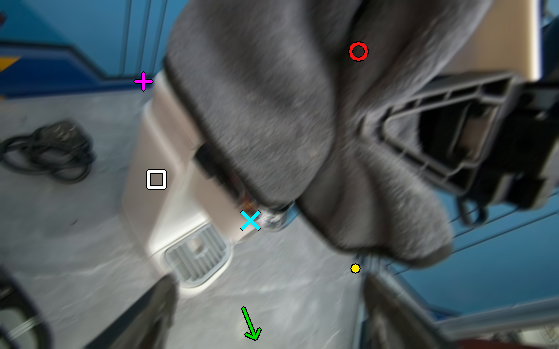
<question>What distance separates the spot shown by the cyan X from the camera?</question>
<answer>18.7 cm</answer>
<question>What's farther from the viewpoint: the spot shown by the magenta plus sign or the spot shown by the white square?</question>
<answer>The spot shown by the magenta plus sign</answer>
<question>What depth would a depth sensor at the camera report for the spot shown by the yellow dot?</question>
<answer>56.7 cm</answer>
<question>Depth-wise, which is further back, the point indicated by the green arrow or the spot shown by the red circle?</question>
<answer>The point indicated by the green arrow</answer>
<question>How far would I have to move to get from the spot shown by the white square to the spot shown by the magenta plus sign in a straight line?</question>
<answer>42.6 cm</answer>
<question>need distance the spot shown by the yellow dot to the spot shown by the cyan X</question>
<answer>48.9 cm</answer>
